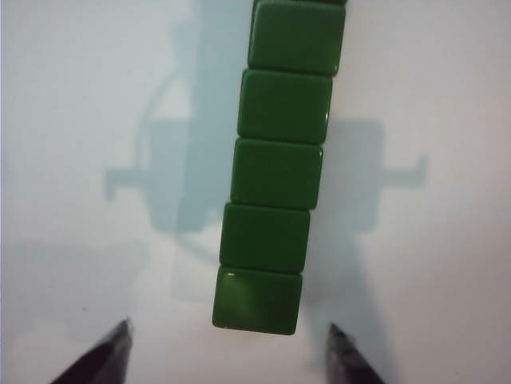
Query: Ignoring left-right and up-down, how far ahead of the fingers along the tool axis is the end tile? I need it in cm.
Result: approx. 7.1 cm
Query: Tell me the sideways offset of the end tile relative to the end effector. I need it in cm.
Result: right: 0.6 cm
